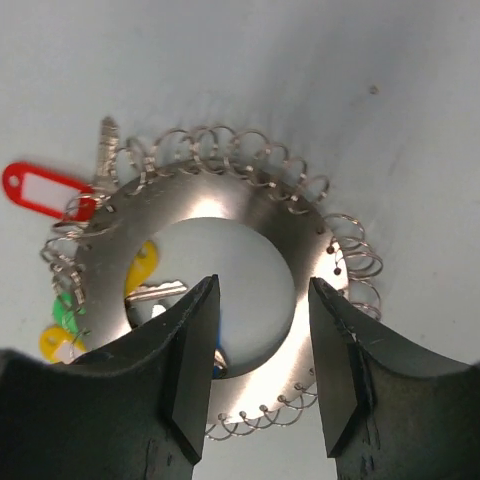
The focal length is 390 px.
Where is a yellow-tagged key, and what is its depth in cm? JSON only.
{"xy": [145, 262], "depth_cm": 19.8}
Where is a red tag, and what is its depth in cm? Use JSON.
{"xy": [43, 190], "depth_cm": 19.3}
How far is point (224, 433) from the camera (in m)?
0.228
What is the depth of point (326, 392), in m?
0.104
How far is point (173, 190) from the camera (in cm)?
18.8
